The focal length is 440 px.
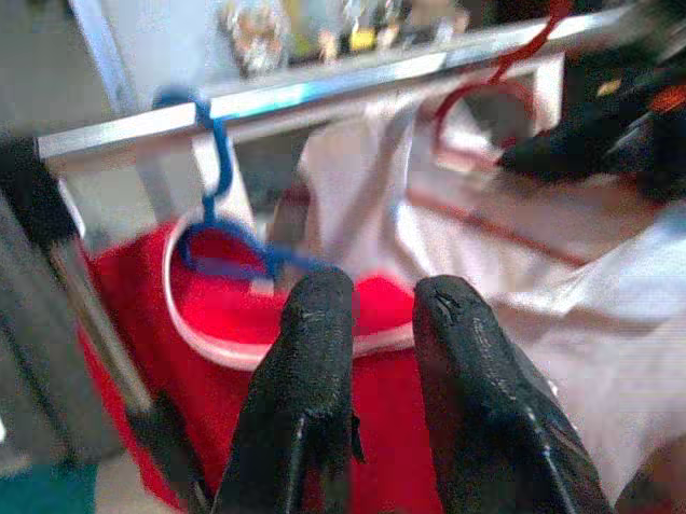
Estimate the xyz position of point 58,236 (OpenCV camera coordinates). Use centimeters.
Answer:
(-13.3, -1.0, 20.7)

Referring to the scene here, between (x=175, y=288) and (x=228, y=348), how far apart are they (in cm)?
4.9

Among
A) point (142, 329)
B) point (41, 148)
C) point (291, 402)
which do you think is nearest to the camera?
point (291, 402)

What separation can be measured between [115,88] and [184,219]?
2.889ft

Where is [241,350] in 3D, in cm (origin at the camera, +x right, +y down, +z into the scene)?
(-5.1, 4.7, 22.1)

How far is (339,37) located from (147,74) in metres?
0.426

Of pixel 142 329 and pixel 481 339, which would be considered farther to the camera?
pixel 142 329

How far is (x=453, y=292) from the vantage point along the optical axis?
0.269 feet

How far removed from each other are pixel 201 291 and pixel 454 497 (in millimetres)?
202

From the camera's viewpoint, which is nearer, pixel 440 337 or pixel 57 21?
pixel 440 337

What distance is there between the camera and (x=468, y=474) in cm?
6.4

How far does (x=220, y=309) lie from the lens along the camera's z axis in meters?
0.232

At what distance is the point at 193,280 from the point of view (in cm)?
25.1

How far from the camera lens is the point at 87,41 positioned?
0.926 m

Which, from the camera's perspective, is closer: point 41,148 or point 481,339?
point 481,339

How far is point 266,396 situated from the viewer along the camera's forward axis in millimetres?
63

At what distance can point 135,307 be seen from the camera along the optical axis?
0.253 m

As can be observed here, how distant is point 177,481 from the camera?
11.40 inches

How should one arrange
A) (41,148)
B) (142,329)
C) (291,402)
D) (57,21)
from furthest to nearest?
(57,21), (142,329), (41,148), (291,402)

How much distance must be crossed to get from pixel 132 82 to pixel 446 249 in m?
0.916

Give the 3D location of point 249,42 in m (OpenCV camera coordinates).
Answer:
(-0.201, -0.463, 0.953)

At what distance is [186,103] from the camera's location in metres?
0.209

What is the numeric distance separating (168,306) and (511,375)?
0.630ft
